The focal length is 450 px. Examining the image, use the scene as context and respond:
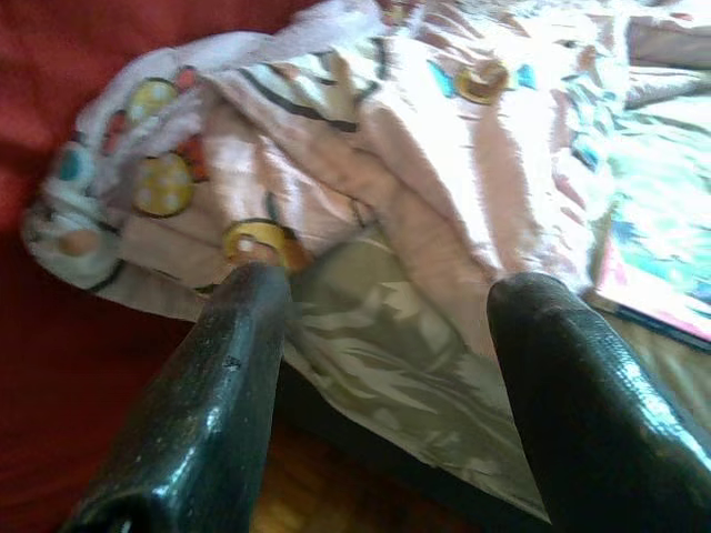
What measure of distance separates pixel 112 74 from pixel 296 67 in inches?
7.57

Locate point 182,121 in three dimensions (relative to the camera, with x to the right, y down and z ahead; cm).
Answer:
(-17.3, -14.7, 45.1)

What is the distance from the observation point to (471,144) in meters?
0.454

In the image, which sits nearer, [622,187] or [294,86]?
[294,86]

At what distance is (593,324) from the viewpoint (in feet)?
0.232

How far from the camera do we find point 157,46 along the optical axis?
491 millimetres

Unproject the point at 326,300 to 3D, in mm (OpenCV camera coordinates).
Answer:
(-29, 32, 442)

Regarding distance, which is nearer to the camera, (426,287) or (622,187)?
(426,287)

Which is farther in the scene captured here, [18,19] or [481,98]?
[481,98]

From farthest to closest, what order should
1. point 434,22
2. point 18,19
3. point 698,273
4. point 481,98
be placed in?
point 434,22 → point 481,98 → point 698,273 → point 18,19

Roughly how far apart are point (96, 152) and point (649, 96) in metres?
0.710

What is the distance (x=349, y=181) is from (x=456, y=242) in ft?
0.382

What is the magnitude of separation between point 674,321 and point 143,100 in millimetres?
534

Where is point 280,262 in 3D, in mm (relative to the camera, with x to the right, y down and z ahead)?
(-65, -5, 394)

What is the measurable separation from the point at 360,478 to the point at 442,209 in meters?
0.538

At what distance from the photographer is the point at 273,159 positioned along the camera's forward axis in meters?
0.410

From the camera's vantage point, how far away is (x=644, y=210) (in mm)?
462

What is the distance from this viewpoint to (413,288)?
15.96 inches

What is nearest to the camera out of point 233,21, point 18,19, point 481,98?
point 18,19

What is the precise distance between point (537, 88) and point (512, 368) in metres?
0.498

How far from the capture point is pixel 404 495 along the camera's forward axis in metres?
0.732

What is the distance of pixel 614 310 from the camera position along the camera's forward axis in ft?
1.238

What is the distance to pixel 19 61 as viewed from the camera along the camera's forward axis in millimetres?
371
